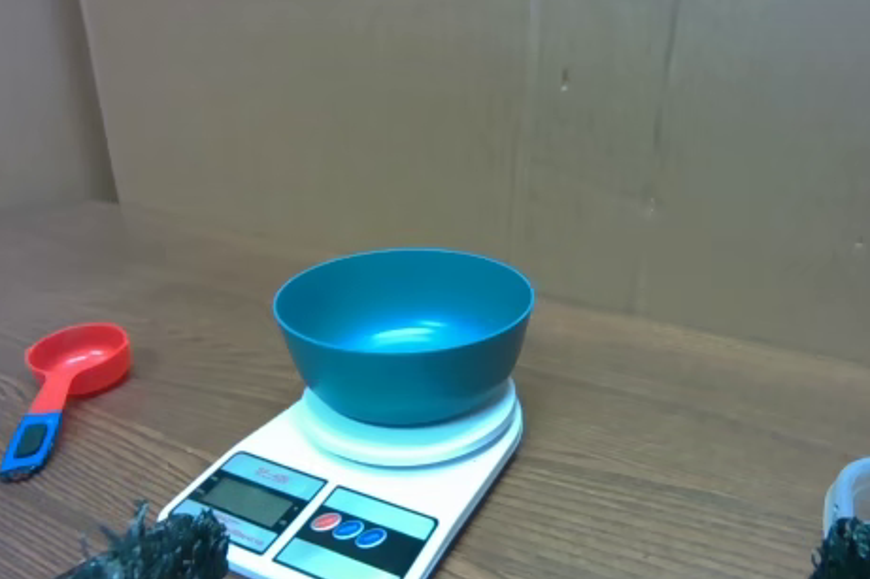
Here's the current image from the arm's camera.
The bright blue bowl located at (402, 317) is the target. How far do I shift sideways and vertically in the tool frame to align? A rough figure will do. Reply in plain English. It's 98 mm to the left and 123 mm down in the gripper's frame.
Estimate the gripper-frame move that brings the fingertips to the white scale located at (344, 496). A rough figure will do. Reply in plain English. In the gripper's frame, the offset from the fingertips to the white scale located at (344, 496) is 103 mm to the left, 159 mm down and 198 mm forward.
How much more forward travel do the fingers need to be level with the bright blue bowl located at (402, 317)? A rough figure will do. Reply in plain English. 364 mm from the fingertips.
